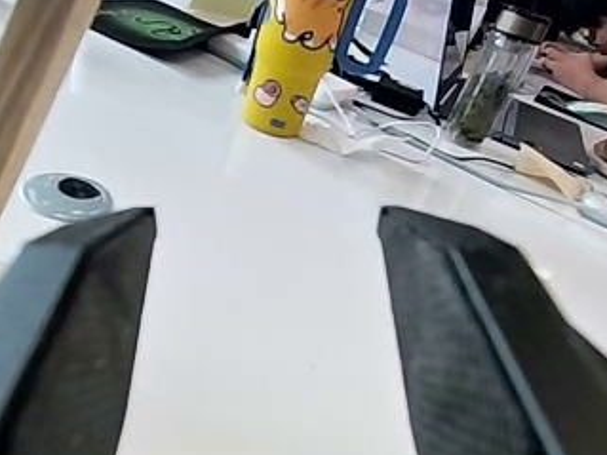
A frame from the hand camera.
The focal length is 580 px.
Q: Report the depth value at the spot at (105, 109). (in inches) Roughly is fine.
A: around 20 in
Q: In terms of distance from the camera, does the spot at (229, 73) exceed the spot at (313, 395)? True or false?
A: true
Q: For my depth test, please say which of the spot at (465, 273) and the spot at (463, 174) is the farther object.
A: the spot at (463, 174)
